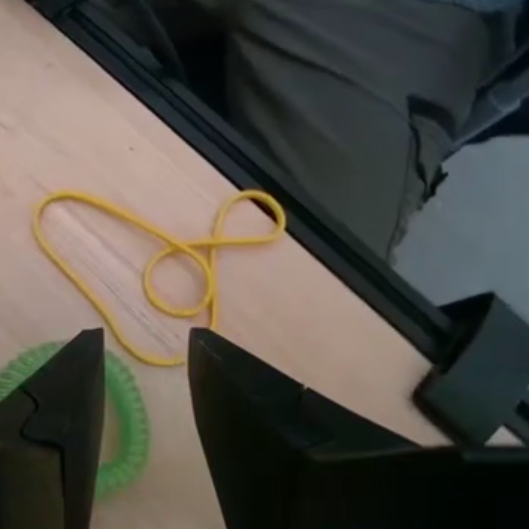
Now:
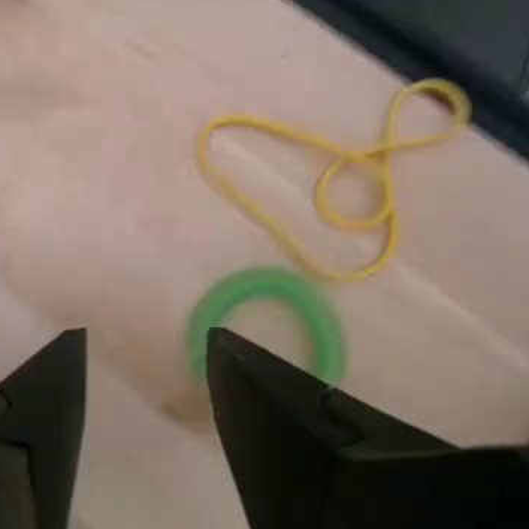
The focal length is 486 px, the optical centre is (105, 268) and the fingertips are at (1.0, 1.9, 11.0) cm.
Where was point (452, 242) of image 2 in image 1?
[264, 340]
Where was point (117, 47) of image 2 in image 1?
out of view
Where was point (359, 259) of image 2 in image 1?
[176, 345]
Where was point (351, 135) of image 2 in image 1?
[183, 227]
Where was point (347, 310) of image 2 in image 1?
[158, 398]
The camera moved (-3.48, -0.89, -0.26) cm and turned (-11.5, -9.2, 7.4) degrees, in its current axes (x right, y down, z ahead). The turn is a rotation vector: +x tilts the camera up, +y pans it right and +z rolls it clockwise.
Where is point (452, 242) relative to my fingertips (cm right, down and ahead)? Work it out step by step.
Match in image 1: (264, 340)
Lens distortion: small
Corrected for the turn = (264, 340) rotated by (11.5, 9.2, -7.4) degrees = (357, 216)
Parallax in x = 357 − 452 = -95 px
Pixels from centre = 357 − 105 = 252 px
Depth = (focal length × move right − pixels from centre × move ahead) ÷ parallax = (486 × (-3.48) − 252 × (-0.26)) ÷ (-95) = (-1691.28 − (-65.52)) ÷ (-95) = -1625.76 ÷ (-95) = 17.1 cm
Right of the camera ≈ 12.4 cm
Down from the camera ≈ -0.9 cm
Offset = (right, down, depth) − fingertips = (12.4, -0.9, 17.1) − (1.0, 1.9, 11.0) = (11.4, -2.8, 6.1) cm
Between the fingers? no
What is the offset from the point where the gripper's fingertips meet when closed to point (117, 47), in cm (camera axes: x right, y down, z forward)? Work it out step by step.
Match in image 1: out of view, so can't triangulate
Estimated depth ≈ 17.7 cm
Right of the camera = (x − centre x) × depth ÷ focal length = (117 − 105) × 17.7 ÷ 486 = 0.4 cm
Down from the camera = (y − centre y) × depth ÷ focal length = (47 − 268) × 17.7 ÷ 486 = -8.0 cm
Offset = (right, down, depth) − fingertips = (0.4, -8.0, 17.7) − (1.0, 1.9, 11.0) = (-0.6, -9.9, 6.7) cm
Between the fingers? no
